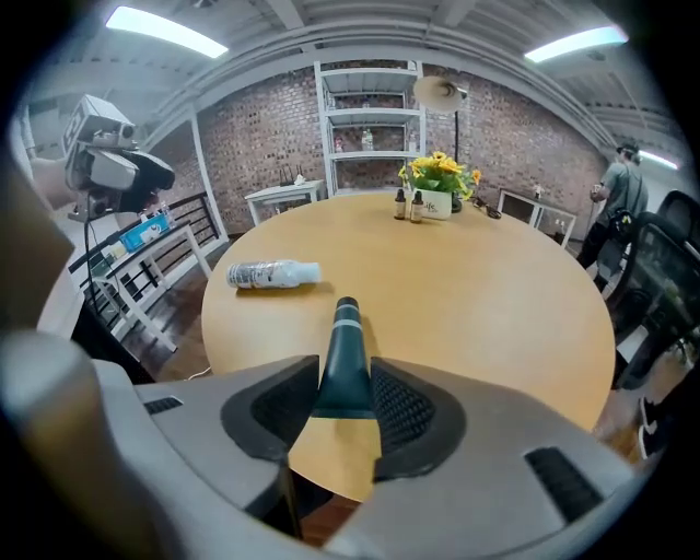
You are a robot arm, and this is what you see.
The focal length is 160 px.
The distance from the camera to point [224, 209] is 2.46 meters.
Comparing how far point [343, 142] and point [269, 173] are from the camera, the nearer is point [343, 142].
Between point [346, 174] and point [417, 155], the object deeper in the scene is point [346, 174].
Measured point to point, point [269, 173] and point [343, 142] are 1.17 meters apart.
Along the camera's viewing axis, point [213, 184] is 2.19 meters out.
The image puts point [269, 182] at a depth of 2.19 meters.
